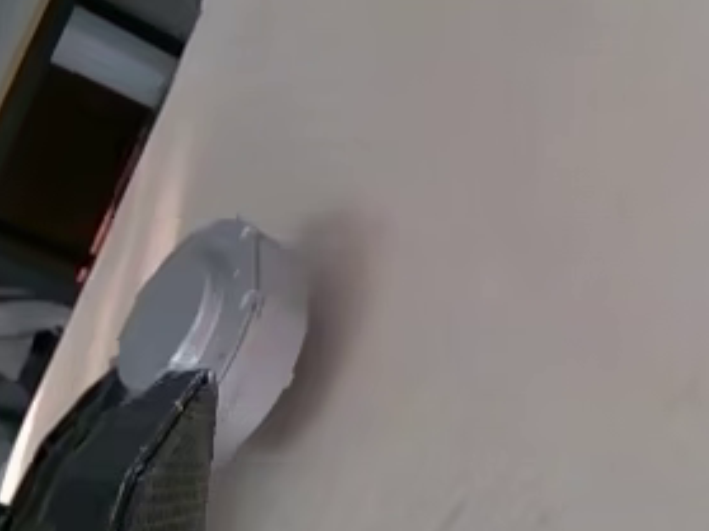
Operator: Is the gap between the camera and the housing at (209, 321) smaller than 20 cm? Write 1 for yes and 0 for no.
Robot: 0
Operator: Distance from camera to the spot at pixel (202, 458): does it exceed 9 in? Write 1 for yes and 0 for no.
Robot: 0
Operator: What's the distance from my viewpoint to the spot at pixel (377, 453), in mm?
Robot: approx. 292 mm
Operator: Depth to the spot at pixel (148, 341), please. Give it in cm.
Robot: approx. 35.8 cm
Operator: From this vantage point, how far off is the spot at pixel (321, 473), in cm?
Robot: approx. 31.2 cm
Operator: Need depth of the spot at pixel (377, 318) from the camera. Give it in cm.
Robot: approx. 31.9 cm
